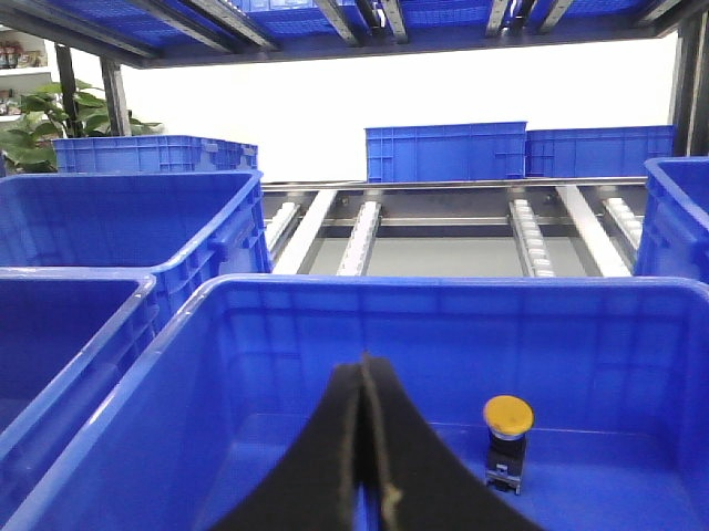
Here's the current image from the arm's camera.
If the crate at (469, 152) were slid to the yellow button, which way would it move in the image, down or up?
A. down
B. up
-> A
Is the width of the yellow button greater than 2 centimeters?
A. No
B. Yes
-> B
Is the crate at (469, 152) farther from or closer to the camera than the yellow button? State which.
A. closer
B. farther
-> B
